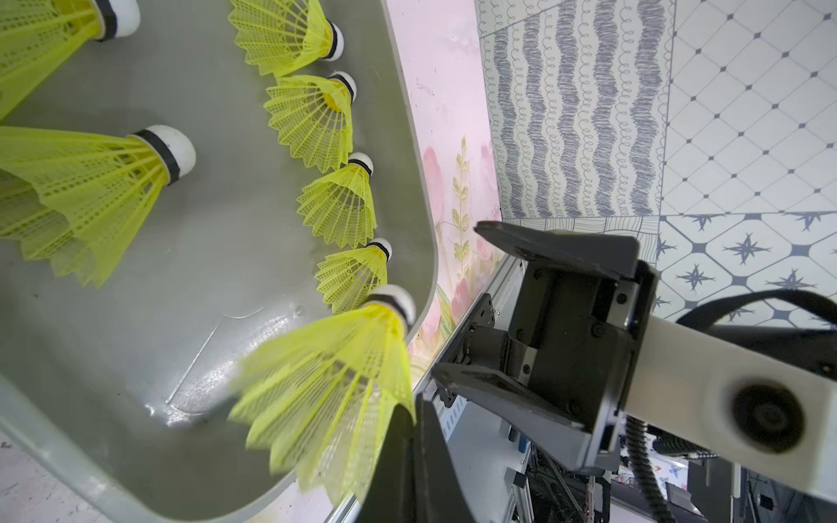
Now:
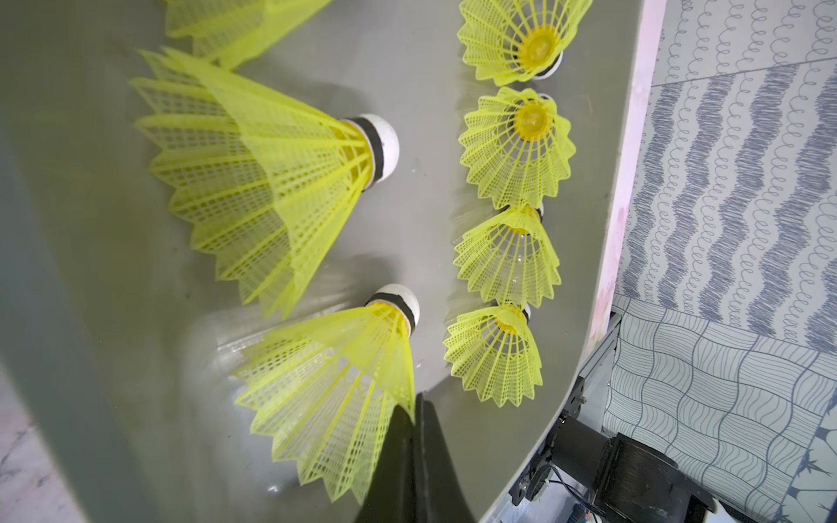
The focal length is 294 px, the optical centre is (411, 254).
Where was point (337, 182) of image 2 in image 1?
[114, 180]
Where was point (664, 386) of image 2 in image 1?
hidden
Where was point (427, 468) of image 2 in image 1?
on the gripper
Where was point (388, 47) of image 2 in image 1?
[164, 68]
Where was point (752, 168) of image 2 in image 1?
[569, 88]
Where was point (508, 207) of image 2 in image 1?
[330, 168]
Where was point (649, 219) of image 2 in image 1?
[515, 149]
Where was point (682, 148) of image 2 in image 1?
[521, 84]
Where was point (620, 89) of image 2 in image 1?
[391, 57]
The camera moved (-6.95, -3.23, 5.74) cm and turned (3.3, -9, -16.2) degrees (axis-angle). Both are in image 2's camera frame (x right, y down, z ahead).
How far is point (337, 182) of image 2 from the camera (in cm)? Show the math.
Same point in image 1: (114, 180)
Lens distortion: small
With the camera's turn undone = (114, 180) rotated by (-3.3, 9, 16.2) degrees = (223, 143)
Parallax in x = 223 - 337 = -114 px
Pixels from centre = 223 - 411 = -188 px
Depth = (focal length · move right - pixels from centre · move ahead) / parallax = (294 · (-6.95) - (-188) · 5.74) / (-114) = (-2043.3 - (-1079.12)) / (-114) = -964.18 / (-114) = 8.5 cm
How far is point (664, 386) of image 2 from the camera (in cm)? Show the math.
Same point in image 1: hidden, so can't triangulate
Depth ≈ 56.2 cm
